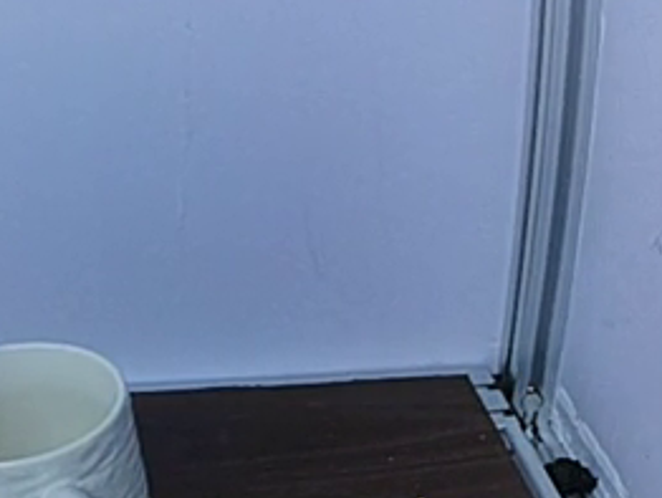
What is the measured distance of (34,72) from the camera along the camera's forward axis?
0.439 m

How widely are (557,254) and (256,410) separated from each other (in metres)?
0.199

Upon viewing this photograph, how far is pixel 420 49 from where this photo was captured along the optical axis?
47.0 cm

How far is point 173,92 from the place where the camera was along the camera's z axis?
45.6 cm

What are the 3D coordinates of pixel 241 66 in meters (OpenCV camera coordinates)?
(-0.048, -0.099, 0.457)

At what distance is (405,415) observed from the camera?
46.1cm

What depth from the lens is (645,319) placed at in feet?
1.363

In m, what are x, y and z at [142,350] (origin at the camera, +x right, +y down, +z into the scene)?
(-0.112, 0.060, 0.501)

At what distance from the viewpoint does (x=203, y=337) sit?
0.506 meters

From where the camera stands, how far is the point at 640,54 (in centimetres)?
40.9

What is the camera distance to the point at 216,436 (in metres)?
0.439

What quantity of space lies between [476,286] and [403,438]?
124 millimetres

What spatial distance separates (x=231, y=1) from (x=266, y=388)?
21.7cm

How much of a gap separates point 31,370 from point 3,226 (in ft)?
0.495

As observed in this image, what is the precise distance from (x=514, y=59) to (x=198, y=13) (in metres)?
0.179

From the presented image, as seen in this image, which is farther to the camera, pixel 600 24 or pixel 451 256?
pixel 451 256

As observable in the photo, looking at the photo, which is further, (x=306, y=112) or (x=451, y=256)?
(x=451, y=256)

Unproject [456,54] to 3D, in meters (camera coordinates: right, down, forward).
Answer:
(0.071, -0.110, 0.474)

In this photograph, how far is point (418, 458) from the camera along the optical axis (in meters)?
0.425

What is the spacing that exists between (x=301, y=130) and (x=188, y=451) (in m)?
0.185
